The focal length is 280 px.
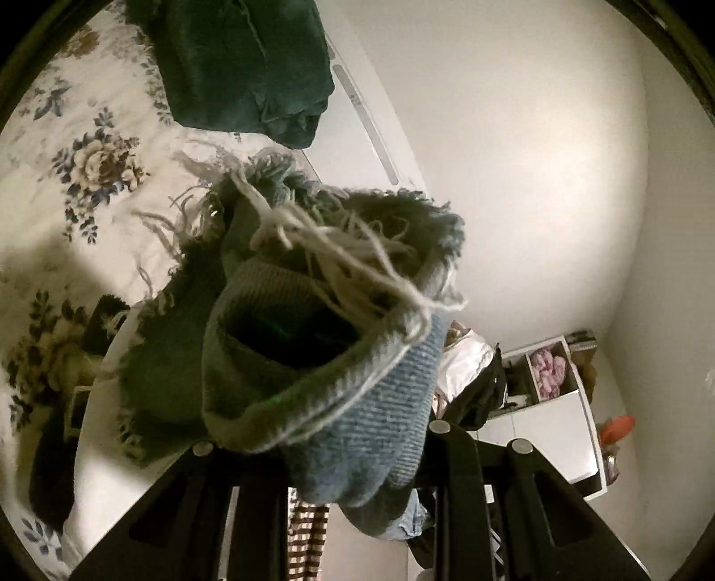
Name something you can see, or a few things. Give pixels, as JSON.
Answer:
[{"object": "light blue jeans", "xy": [358, 402]}, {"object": "floral bedspread", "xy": [90, 161]}, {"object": "dark green folded garment", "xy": [241, 67]}]

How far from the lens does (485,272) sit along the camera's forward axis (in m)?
1.80

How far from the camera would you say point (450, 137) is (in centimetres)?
119.0

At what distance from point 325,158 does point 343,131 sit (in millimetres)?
169

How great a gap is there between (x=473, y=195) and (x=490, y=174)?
16.6cm

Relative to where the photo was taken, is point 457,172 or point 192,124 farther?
point 457,172

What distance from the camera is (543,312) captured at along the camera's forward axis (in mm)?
2058

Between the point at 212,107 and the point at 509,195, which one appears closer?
the point at 212,107

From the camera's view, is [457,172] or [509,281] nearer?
[457,172]

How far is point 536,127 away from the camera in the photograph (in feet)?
3.44

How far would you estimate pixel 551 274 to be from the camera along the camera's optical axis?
5.780 ft

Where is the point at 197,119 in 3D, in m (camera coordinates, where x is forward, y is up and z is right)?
(0.474, 0.449, -0.397)

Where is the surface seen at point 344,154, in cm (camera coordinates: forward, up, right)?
(121.0, 72.3, -6.5)

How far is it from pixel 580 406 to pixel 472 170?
219.9cm

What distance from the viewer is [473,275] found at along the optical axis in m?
1.83

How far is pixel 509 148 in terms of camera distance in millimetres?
1178

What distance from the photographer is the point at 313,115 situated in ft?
2.82

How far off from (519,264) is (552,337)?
1.21 meters
